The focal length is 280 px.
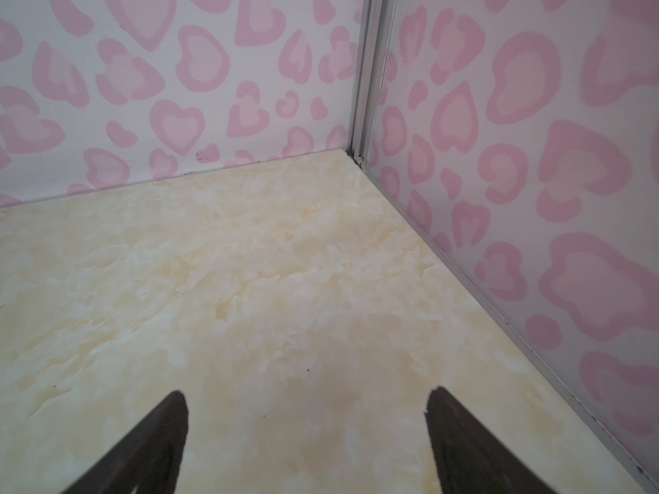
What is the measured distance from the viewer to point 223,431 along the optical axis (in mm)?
191

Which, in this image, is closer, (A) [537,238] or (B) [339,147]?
(A) [537,238]

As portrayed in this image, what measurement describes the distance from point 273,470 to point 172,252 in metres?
0.226

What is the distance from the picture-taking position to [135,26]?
30.7cm

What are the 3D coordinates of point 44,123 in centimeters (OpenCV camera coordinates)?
(-36.4, -14.9, 32.1)

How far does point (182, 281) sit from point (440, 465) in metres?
0.264

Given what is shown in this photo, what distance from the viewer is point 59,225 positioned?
310mm

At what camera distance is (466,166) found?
1.136ft

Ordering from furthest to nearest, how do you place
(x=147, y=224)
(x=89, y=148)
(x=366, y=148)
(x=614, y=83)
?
(x=366, y=148)
(x=89, y=148)
(x=147, y=224)
(x=614, y=83)

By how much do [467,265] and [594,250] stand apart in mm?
131

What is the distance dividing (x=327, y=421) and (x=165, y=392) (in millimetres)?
126

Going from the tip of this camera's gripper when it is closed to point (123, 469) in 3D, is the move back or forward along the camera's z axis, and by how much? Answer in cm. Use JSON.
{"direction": "back", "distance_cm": 3.4}

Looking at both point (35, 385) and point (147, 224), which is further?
point (147, 224)

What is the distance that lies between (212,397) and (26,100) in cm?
40.1

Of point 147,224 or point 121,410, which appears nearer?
point 121,410

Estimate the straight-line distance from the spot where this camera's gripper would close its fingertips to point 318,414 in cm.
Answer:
13.0

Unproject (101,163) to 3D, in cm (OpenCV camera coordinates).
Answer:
(-33.3, -11.4, 37.4)

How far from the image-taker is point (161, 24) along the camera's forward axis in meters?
0.316

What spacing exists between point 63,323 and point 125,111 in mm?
268

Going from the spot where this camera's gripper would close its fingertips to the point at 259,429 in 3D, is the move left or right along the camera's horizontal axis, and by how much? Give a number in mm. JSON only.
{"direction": "left", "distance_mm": 41}

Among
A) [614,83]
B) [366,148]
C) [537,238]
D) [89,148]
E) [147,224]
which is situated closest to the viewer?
[614,83]

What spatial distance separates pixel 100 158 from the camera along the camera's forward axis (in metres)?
0.370

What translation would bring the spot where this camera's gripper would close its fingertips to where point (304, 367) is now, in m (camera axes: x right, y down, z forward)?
(-0.012, 0.042, 0.134)

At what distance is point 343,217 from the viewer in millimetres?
361

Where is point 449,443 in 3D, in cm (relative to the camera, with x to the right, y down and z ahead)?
(3.4, 5.3, 8.2)

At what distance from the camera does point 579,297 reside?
27.1 cm

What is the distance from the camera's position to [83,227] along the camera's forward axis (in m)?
0.311
